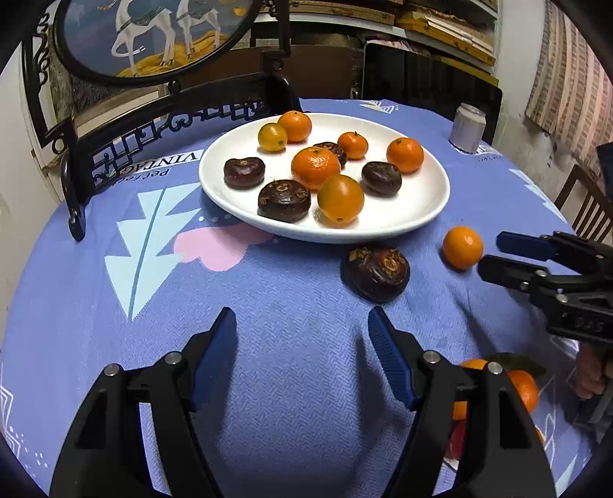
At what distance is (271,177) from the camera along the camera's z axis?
0.764 ft

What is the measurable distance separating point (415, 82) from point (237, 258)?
94.53 inches

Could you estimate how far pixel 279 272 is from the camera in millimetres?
166

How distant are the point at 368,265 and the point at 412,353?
0.073 meters

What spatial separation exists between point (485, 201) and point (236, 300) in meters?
0.320

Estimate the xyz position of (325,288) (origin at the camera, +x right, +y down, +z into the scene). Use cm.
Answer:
(1.4, 2.6, 15.8)

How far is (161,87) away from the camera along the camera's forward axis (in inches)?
27.30

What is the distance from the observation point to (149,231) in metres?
0.188

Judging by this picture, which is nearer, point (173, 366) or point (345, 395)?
point (173, 366)

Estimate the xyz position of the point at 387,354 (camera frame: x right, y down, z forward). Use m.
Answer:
(0.035, 0.043, 0.087)

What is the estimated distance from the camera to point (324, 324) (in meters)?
0.141

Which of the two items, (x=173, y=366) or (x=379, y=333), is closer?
(x=173, y=366)

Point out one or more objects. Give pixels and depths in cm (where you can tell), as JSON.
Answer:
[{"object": "white plate", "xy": [414, 215]}, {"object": "leaf", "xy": [524, 365]}, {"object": "black ornamental stand", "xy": [161, 123], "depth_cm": 25.7}, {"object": "loose dark brown fruit", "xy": [376, 273], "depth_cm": 14.1}, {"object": "wooden chair", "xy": [586, 207]}, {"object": "drink can", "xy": [467, 128], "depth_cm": 31.5}]

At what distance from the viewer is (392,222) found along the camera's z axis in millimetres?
191

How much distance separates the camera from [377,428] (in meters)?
0.098

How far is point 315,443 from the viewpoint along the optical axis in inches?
3.68

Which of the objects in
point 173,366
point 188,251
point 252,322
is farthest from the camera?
point 188,251

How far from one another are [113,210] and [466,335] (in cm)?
36.5
